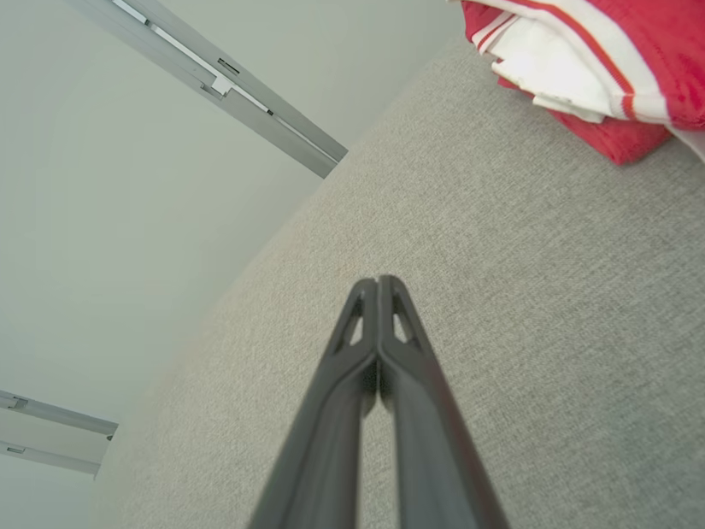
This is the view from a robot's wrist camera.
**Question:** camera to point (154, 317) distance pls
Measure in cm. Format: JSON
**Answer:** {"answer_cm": 96.9}

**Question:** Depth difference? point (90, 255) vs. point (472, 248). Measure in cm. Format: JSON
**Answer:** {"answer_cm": 62.5}

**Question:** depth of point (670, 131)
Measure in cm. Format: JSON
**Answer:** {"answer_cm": 15.8}

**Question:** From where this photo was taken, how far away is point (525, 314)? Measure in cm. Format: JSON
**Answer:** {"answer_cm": 17.6}

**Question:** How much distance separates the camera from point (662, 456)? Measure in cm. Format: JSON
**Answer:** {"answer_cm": 12.3}

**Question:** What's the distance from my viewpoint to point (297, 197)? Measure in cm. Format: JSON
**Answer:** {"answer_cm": 82.1}

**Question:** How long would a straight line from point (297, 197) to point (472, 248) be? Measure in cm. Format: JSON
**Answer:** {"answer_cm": 64.1}

